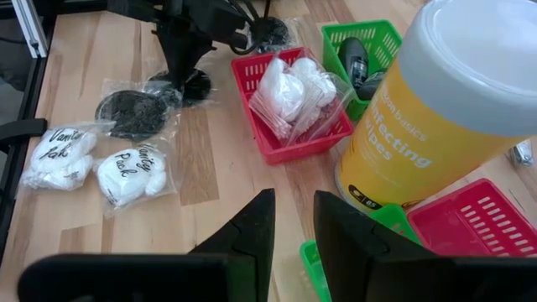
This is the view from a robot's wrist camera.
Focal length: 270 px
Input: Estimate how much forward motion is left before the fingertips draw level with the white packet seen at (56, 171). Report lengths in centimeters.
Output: About 18.0cm.
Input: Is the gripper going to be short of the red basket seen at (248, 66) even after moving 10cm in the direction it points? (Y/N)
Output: Y.
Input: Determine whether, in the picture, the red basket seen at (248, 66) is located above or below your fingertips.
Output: Above.
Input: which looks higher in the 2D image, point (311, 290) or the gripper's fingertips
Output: The gripper's fingertips.
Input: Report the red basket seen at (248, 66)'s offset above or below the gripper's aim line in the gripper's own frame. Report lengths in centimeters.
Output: Up by 3.4cm.
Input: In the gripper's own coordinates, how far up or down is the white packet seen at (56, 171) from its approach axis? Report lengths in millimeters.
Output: Down by 72mm.
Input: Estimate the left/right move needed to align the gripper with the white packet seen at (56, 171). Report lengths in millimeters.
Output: Left by 249mm.
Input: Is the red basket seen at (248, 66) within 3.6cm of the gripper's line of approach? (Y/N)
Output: N.
